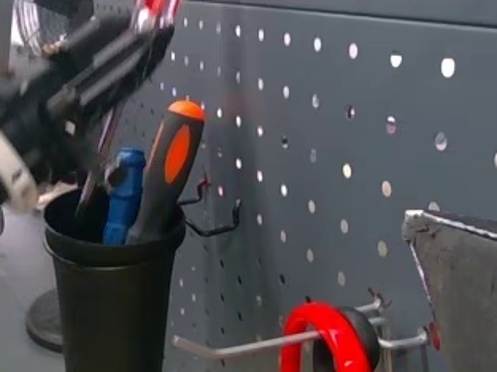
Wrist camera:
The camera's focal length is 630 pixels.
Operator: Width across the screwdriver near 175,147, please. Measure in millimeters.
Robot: Just about 23 mm.
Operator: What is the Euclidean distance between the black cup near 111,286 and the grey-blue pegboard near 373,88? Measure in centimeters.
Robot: Around 18.5 cm.
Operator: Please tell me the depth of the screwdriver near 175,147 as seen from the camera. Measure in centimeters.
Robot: 34.5 cm or so.
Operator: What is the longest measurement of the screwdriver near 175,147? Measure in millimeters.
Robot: It's 82 mm long.
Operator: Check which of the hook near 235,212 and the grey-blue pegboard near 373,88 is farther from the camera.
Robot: The farther one is the hook.
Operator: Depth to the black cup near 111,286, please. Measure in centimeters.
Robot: Close to 35.0 cm.
